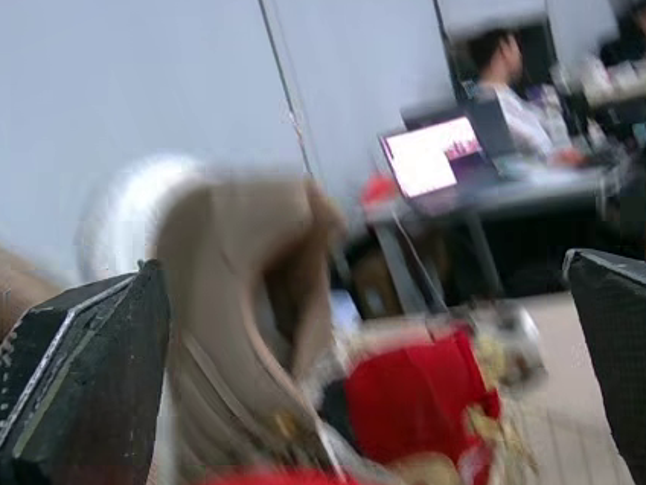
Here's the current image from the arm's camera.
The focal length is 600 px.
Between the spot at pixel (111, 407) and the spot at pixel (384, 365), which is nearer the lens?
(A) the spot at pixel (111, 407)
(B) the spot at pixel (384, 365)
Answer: A
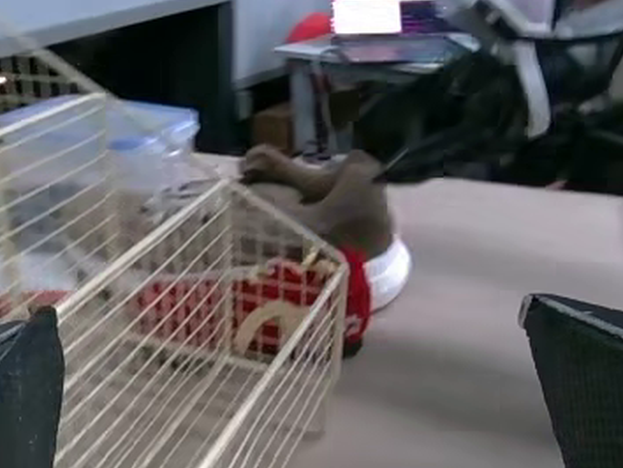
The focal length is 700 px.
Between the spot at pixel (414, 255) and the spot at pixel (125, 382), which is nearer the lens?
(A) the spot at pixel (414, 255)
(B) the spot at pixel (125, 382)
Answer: B
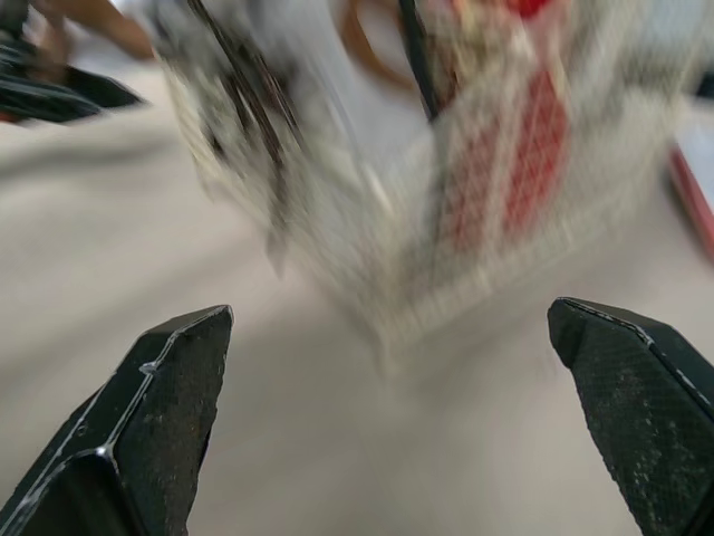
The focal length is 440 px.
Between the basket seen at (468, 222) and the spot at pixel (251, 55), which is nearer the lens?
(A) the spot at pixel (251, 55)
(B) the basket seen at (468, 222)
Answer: A
